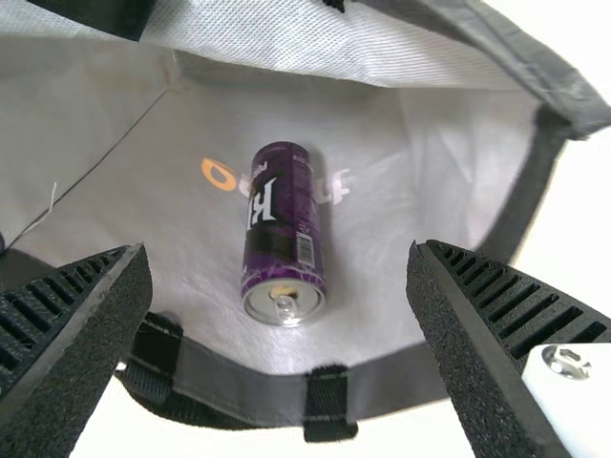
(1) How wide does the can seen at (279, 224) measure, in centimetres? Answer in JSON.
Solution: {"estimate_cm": 5.4}
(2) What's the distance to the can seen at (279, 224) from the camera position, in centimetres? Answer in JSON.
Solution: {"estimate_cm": 27.1}
